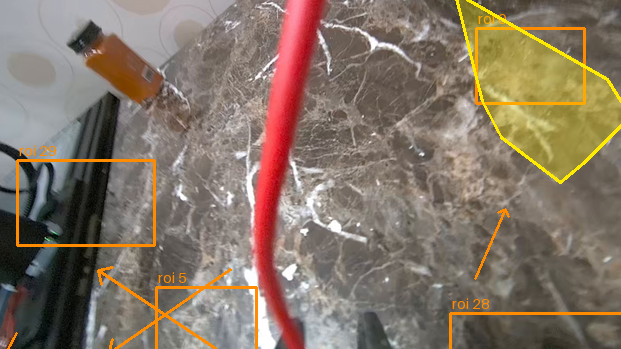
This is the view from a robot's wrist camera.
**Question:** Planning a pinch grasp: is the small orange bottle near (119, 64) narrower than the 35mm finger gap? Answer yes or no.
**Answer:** no

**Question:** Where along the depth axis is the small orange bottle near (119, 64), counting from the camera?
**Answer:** 392mm

